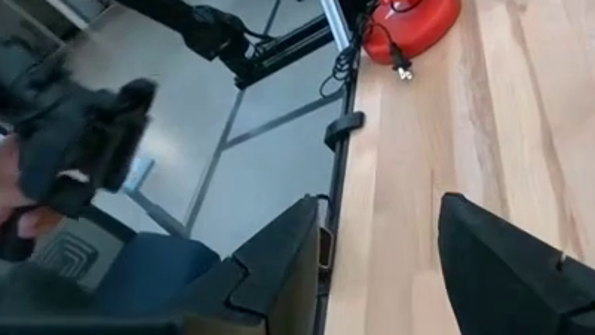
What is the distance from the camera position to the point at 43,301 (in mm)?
1351

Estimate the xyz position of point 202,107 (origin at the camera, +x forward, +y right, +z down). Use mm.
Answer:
(3502, -679, -439)

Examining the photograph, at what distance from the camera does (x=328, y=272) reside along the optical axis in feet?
1.62

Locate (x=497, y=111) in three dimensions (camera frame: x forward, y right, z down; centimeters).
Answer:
(47.2, 20.4, -5.6)

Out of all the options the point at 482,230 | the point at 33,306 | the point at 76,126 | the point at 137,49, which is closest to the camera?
the point at 482,230

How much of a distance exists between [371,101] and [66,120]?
16.00 inches

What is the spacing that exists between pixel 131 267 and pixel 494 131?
1200 millimetres

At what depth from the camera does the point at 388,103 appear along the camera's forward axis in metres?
0.60

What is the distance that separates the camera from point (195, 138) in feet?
10.59

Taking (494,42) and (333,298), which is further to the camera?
(494,42)

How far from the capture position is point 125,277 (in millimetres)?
1399

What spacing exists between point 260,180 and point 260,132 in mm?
404

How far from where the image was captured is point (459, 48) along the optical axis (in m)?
0.57

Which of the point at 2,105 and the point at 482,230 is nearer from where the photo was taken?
the point at 482,230

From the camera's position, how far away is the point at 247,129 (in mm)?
2839

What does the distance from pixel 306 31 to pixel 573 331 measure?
2.736 ft

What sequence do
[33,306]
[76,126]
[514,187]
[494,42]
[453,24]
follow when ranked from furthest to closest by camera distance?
[33,306] > [453,24] > [494,42] > [514,187] > [76,126]

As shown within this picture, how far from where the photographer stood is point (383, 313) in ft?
1.40

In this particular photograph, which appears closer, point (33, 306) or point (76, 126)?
point (76, 126)

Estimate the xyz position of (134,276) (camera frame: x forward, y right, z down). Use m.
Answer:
(1.367, -0.444, 0.296)

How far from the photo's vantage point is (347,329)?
44.2cm

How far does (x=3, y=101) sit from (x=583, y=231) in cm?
41.4

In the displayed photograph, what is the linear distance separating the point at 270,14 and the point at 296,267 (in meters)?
3.46
